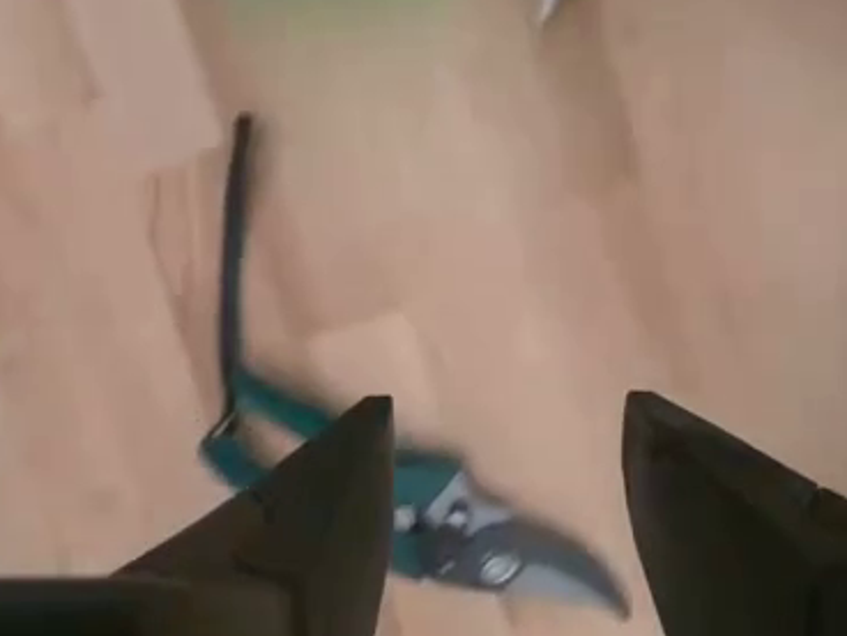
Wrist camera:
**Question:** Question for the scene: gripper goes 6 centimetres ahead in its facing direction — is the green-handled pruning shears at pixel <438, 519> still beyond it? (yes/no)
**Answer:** yes

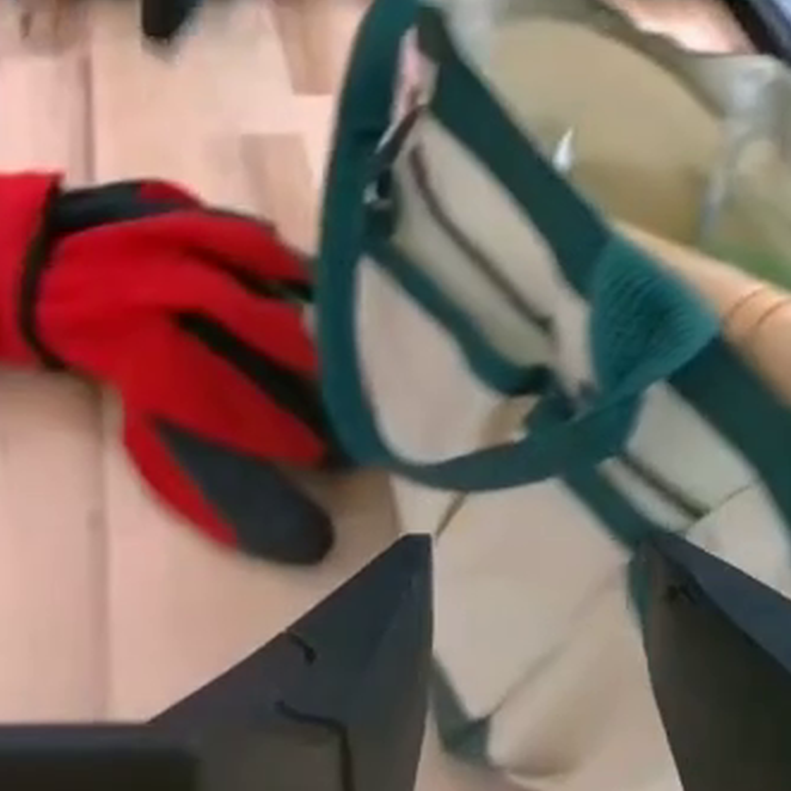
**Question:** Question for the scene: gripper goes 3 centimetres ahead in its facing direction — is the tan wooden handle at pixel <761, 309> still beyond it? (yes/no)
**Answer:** yes

